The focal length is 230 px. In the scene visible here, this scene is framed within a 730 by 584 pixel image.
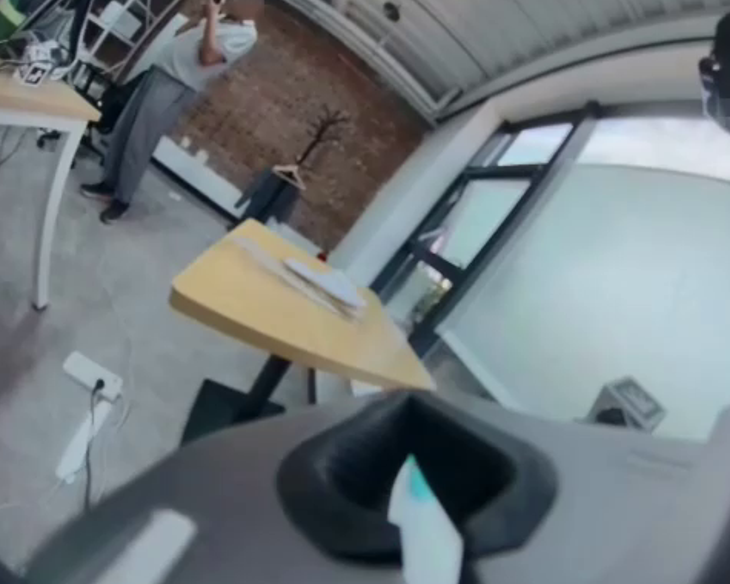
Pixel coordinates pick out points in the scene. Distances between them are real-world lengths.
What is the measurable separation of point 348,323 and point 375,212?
1.597 metres

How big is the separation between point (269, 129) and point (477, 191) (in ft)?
7.188

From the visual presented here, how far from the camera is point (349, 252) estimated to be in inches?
72.84

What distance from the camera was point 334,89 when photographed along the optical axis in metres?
2.005

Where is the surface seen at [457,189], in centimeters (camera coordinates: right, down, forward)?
(66.2, -75.6, 150.7)

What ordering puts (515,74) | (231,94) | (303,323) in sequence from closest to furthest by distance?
(303,323)
(515,74)
(231,94)

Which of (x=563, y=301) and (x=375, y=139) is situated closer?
(x=563, y=301)

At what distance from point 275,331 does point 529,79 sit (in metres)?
2.275

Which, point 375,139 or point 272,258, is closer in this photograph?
point 272,258

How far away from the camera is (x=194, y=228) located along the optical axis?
5.996 feet

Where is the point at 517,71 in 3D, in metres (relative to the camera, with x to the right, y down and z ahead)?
(1.123, -1.758, 1.104)

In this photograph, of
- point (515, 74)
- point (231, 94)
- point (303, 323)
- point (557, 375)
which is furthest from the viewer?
point (231, 94)

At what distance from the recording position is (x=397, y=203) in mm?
1557

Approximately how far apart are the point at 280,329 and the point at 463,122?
205.5 cm

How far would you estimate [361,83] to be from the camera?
2001 millimetres

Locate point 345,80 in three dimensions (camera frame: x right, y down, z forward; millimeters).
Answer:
(-315, -2272, 1970)

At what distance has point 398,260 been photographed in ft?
5.531

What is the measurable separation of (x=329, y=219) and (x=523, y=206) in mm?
2082

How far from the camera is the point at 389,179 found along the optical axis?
2.485 m

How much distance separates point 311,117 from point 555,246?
2.569 meters

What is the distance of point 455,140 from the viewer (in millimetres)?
1397

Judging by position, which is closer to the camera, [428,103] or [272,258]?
[272,258]

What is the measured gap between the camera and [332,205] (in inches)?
99.14
